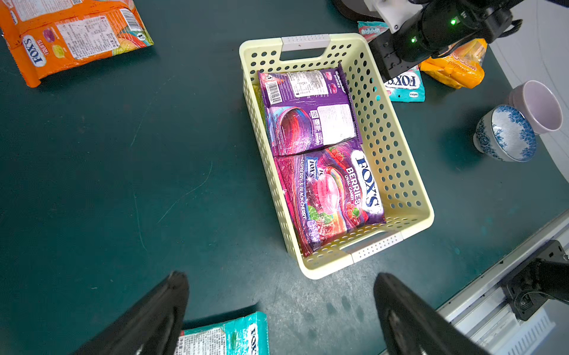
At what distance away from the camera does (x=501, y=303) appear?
0.374 m

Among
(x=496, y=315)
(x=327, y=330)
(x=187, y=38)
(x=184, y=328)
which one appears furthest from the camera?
(x=496, y=315)

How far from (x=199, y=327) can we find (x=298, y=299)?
0.437ft

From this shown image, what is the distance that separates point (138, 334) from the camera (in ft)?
0.220

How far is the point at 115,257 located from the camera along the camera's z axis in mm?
250

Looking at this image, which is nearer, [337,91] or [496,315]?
[337,91]

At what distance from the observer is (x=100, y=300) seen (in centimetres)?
23.8

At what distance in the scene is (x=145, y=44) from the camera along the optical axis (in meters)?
0.300

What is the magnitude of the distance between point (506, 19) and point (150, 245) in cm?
47.1

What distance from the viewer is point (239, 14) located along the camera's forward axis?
14.44 inches

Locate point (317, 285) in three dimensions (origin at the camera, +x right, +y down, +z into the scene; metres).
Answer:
(0.055, 0.160, 0.301)

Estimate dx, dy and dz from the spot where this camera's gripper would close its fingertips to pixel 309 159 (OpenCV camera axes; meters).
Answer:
(0.039, -0.067, 0.183)

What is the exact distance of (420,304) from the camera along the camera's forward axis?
0.072 metres

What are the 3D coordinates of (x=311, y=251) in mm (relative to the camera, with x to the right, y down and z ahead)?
(39, 98, 261)

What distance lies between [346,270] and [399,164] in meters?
0.177

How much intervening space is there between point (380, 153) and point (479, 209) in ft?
0.879

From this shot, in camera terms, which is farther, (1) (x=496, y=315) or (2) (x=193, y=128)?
(1) (x=496, y=315)

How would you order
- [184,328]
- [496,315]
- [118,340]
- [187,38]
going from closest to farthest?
1. [118,340]
2. [184,328]
3. [187,38]
4. [496,315]

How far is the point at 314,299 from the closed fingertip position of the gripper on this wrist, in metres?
0.243

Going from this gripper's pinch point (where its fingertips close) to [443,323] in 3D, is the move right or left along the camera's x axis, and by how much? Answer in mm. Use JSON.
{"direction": "right", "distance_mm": 52}

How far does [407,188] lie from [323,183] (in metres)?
0.135

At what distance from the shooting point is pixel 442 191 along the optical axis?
0.394 metres

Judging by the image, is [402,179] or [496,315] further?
[496,315]

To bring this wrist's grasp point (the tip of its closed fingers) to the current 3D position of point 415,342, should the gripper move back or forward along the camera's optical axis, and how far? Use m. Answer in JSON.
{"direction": "back", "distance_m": 0.028}

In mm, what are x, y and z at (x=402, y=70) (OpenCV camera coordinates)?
(189, -149, 312)

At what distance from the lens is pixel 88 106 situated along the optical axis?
0.908 feet

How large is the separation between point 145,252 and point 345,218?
267 mm
